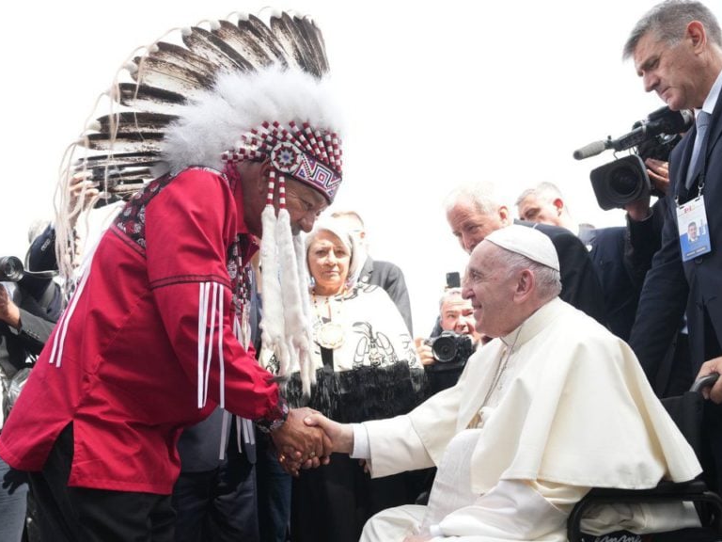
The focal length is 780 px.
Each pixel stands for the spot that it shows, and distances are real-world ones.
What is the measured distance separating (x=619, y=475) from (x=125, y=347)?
1.50 meters

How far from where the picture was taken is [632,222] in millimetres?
3682

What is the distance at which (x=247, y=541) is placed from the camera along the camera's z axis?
143 inches

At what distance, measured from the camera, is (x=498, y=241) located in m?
2.84

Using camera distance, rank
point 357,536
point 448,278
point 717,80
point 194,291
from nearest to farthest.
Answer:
point 194,291, point 717,80, point 357,536, point 448,278

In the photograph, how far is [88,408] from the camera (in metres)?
2.31

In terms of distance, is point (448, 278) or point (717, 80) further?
point (448, 278)

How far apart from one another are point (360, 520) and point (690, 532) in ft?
7.00

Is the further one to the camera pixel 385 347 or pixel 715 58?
pixel 385 347

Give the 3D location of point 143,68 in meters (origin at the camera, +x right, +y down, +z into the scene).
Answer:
(-0.75, -0.70, 2.74)

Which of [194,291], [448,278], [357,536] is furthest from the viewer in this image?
[448,278]

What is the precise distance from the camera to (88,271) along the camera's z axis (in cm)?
251

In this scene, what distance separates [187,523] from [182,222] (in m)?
1.71

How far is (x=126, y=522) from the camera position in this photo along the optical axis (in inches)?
91.1

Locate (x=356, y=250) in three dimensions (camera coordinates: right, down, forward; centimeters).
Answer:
(-2, -12, 462)

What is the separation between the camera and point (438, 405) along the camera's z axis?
3.14 metres

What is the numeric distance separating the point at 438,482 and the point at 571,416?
59 cm

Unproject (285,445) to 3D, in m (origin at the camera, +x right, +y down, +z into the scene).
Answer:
(-0.28, 0.65, 2.91)

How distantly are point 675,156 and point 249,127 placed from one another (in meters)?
1.69

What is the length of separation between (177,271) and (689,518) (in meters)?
1.71

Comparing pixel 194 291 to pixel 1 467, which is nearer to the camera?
pixel 194 291

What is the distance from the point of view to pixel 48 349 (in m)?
2.46

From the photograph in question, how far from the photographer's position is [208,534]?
3638 millimetres
